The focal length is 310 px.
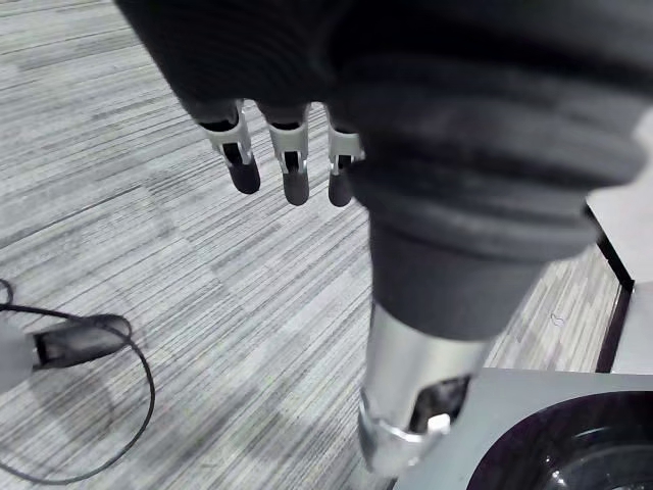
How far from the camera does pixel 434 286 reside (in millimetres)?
61

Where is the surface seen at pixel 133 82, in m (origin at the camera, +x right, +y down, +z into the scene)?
(-0.408, -0.353, 0.627)

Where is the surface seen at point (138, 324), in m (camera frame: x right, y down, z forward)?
(-0.327, 0.115, 0.518)

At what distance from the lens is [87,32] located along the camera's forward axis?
2.030 ft

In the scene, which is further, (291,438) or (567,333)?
(567,333)

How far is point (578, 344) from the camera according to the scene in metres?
1.102

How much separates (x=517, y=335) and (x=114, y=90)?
1200 mm

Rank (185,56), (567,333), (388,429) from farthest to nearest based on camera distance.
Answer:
(567,333)
(388,429)
(185,56)

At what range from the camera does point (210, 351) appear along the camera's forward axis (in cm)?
55.6

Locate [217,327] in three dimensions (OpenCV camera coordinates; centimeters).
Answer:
(-21.5, 13.2, 57.1)

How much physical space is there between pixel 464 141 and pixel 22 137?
0.752m

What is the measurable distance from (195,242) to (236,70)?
0.584 metres

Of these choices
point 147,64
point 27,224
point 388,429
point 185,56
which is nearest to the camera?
point 185,56

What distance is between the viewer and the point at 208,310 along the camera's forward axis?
1.875 feet

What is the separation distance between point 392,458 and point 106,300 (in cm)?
56.4

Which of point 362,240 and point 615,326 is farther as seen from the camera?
point 615,326

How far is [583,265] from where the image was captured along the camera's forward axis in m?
1.252

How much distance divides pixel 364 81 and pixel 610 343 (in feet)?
5.319

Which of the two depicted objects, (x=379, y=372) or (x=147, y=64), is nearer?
(x=379, y=372)

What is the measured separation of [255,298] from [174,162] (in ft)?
1.033

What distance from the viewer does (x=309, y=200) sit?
73.5cm

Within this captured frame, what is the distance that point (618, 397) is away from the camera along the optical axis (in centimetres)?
46.4

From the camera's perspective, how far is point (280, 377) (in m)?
0.598
